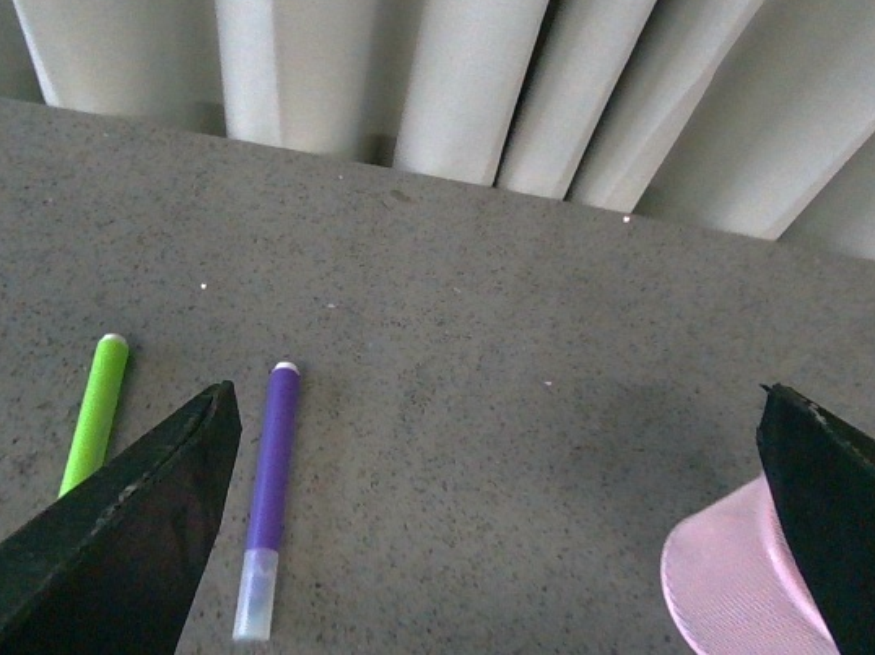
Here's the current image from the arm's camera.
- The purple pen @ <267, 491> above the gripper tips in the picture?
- no
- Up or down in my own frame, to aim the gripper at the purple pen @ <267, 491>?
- down
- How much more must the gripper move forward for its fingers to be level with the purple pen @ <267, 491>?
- about 140 mm
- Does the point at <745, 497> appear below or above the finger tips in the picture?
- below
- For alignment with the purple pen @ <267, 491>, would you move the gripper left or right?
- left
